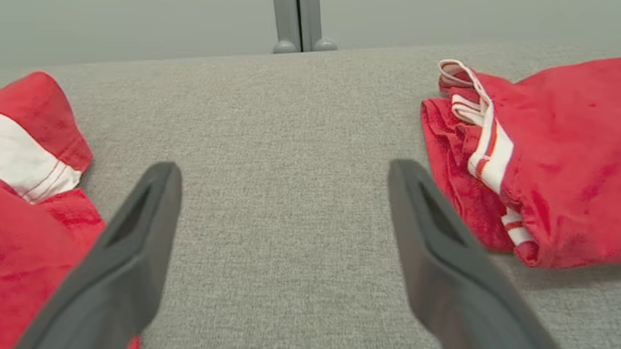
- Is the separation between point (208, 150) and the camera under 20 cm?
A) Yes
B) No
- B) No
- State how much farther from the camera point (439, 16) is than point (11, 296).
A) 178.0 cm
B) 309.5 cm
C) 58.9 cm
D) 102.4 cm
- C) 58.9 cm
- Point (453, 114) and point (82, 43): which one is nearer to the camera?
A) point (453, 114)
B) point (82, 43)
- A) point (453, 114)
- Give me the range from the camera to point (2, 312).
A) 11.6 cm
B) 23.3 cm
C) 5.8 cm
D) 2.9 cm
- B) 23.3 cm
- Can you tell how far point (210, 295) is from the camera?
A) 174.9 cm
B) 92.7 cm
C) 26.0 cm
D) 49.1 cm
- C) 26.0 cm
